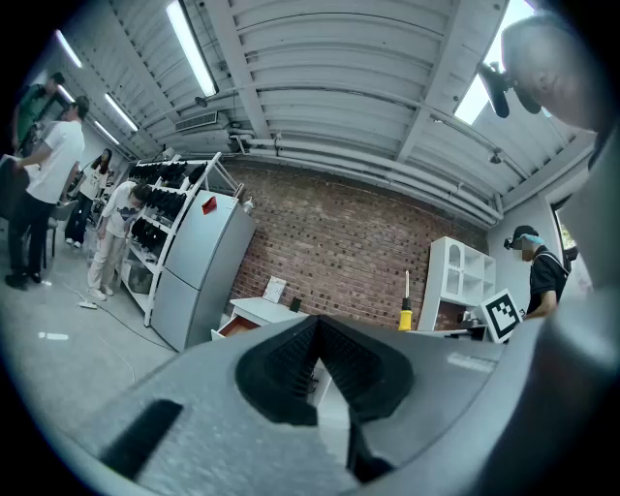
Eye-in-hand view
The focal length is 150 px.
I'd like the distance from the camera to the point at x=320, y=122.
I'd estimate 155 cm.
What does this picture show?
A fisheye view from a gripper shows a workshop-like room with a brick wall, a white ceiling with strip lights, a grey fridge, racks of dark items, white furniture and several people.
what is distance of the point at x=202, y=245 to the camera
Estimated at 109 cm.
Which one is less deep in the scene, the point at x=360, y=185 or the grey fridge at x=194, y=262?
It's the grey fridge at x=194, y=262.
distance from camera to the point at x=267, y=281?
160 cm or so.
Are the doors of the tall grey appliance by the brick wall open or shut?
The doors of the tall grey appliance are shut.
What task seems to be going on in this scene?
Someone seems to be operating or handling the gripper while other people work around the room, but the exact task isn't clear.
